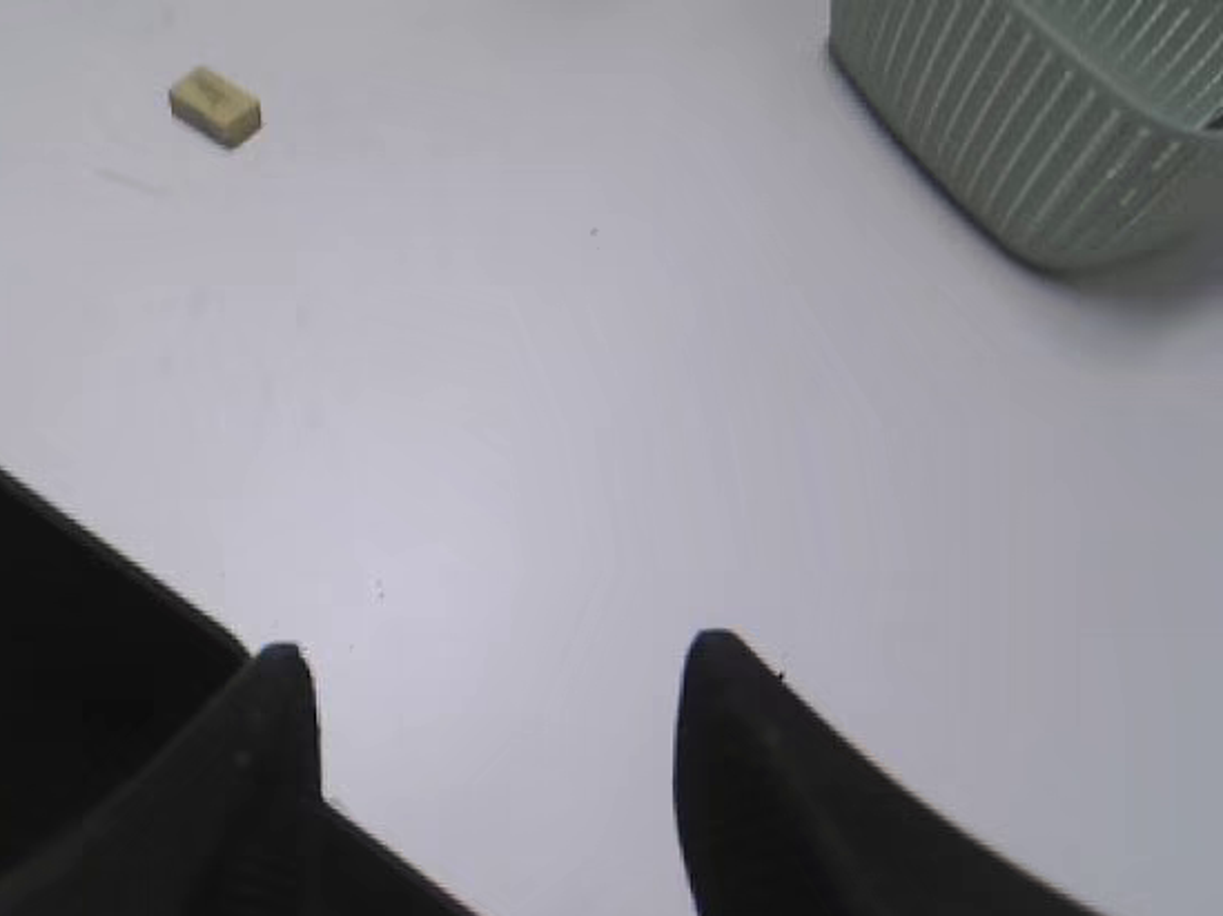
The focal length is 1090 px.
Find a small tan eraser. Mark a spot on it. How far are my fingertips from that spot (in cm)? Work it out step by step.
Where the fingertips would meet: pixel (504, 724), depth ≈ 12.1 cm
Small tan eraser: pixel (206, 99), depth ≈ 44.8 cm
Forward = object depth - fingertip depth = 44.8 - 12.1 = 32.7 cm
Right of the fingertips ≈ -12.5 cm
Down from the fingertips ≈ -18.6 cm
Total distance = √(forward² + right² + down²) = √(32.7² + (-12.5)² + (-18.6)²) = 39.6 cm
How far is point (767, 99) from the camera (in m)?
0.51
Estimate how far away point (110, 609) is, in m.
1.12
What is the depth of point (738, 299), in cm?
44.2
